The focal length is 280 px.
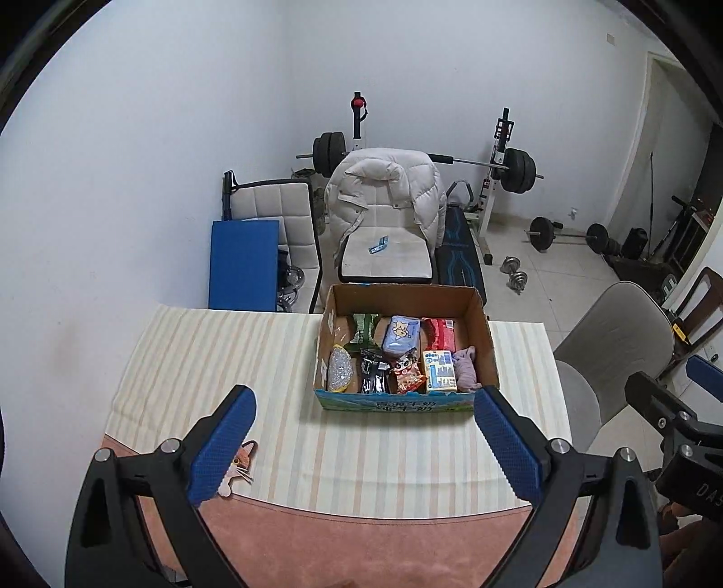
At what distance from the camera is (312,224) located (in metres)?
1.103

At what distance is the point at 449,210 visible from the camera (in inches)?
74.98

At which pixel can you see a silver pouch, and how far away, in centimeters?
(340, 371), 54.2 centimeters

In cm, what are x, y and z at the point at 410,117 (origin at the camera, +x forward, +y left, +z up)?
(159.3, -33.1, 128.6)

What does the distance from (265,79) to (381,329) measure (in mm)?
1452

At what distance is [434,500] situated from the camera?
40.0 centimetres

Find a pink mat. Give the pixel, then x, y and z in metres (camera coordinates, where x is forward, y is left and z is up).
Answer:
(362, 543), at (0.351, 0.000, -0.412)

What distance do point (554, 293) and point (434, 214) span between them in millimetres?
1139

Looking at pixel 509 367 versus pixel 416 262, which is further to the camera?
pixel 416 262

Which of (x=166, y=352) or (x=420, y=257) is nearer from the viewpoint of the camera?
(x=166, y=352)

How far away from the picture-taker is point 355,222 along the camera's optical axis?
1375 mm

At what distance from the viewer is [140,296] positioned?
0.630m

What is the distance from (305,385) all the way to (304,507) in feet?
0.838

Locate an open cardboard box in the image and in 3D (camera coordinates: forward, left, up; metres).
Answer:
(490,358), at (0.483, -0.242, -0.101)

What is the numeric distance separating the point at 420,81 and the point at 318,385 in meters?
1.910

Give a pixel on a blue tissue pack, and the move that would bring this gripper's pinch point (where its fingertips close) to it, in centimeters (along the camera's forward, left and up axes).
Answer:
(400, 334), offset (47.1, -8.3, -2.9)

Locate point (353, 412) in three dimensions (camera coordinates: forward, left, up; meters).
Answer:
(0.522, 0.018, -0.211)

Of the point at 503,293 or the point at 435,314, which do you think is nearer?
the point at 435,314

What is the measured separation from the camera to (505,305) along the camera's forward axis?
159.0cm

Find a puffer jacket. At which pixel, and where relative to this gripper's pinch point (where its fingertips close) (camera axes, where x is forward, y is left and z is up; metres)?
[423,187], offset (1.091, -0.290, 0.587)

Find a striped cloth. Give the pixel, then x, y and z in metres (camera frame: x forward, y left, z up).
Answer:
(217, 362), at (0.596, 0.346, -0.138)

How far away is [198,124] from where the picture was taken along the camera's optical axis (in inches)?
28.33

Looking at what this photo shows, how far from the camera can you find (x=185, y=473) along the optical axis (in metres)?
0.060
